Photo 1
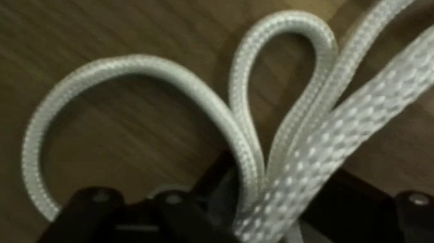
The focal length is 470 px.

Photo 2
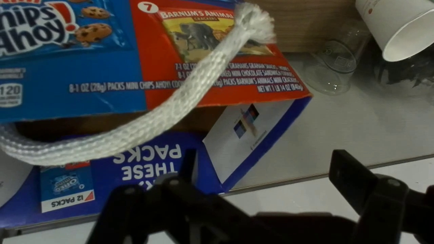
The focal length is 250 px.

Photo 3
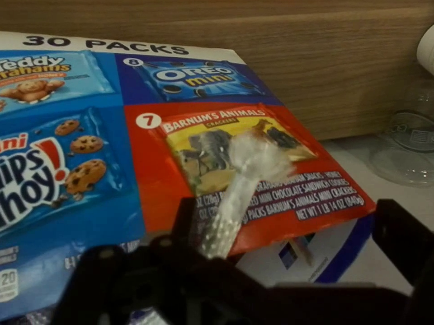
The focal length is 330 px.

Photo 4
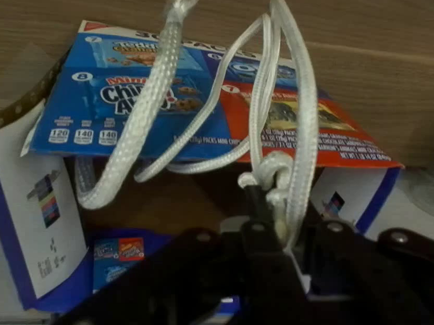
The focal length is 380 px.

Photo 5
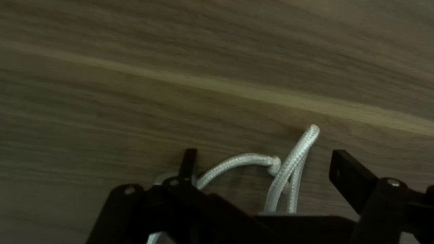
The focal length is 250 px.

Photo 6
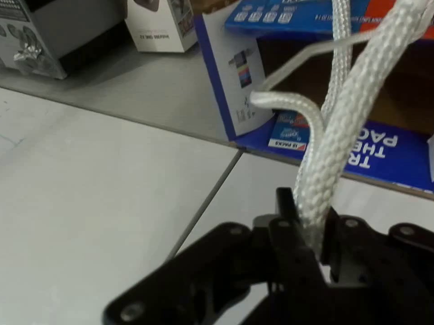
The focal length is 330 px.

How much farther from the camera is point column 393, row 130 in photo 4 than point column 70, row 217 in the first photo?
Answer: 42.1 cm
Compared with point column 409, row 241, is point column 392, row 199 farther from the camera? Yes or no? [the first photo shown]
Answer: Yes
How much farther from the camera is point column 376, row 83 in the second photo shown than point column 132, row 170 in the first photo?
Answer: 37.1 cm
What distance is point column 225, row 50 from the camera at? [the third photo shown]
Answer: About 33.5 cm
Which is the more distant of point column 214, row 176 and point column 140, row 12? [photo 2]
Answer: Point column 214, row 176
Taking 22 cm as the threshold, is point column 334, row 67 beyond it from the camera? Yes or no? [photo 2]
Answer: Yes
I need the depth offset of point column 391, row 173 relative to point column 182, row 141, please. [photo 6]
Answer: About -10.4 cm
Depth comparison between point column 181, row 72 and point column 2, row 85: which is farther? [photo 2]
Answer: Point column 181, row 72
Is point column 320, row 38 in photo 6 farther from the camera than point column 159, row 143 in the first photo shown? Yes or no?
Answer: Yes
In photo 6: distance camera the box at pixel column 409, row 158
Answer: About 34.8 cm
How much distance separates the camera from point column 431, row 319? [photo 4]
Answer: About 7.9 cm
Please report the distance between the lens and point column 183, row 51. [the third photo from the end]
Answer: About 37.3 cm
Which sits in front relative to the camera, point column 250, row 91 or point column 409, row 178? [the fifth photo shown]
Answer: Point column 250, row 91
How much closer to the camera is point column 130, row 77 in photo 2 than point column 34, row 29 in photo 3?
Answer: 16.4 cm
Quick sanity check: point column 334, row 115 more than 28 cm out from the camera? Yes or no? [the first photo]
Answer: No
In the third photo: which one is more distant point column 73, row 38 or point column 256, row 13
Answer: Point column 256, row 13
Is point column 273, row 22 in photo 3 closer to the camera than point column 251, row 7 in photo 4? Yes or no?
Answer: Yes
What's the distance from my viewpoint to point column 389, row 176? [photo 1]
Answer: About 17.3 cm
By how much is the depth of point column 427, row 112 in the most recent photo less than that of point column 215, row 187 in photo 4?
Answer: 9.2 cm
